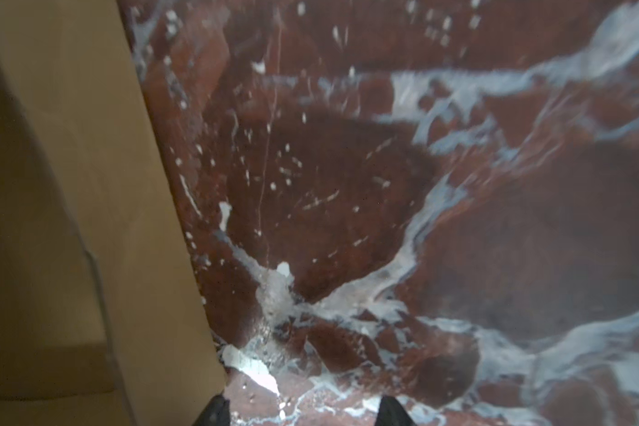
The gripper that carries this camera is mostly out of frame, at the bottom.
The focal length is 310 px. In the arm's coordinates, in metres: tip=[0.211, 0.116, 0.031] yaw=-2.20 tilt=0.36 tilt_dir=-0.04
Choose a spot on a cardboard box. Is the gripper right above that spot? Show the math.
Cardboard box: pixel (48, 371)
Spot straight below the gripper: (315, 363)
Error right in the picture ≈ -0.126 m
Error up in the picture ≈ -0.017 m
Picture right, in the arm's axes = (cos(yaw), sin(yaw)) = (cos(-2.20), sin(-2.20)) = (-0.589, -0.808)
Picture up, in the arm's axes = (-sin(yaw), cos(yaw)) = (0.808, -0.589)
Move = error right × picture right + error up × picture up = -0.126 × (-0.589, -0.808) + (-0.017) × (0.808, -0.589) = (0.060, 0.112) m
New position = tip + move = (0.211, 0.116) + (0.060, 0.112) = (0.271, 0.228) m
Length of the move = √(0.060² + 0.112²) = 0.127 m
Lined up (within 0.02 m)? 0.127 ≥ 0.02, so no
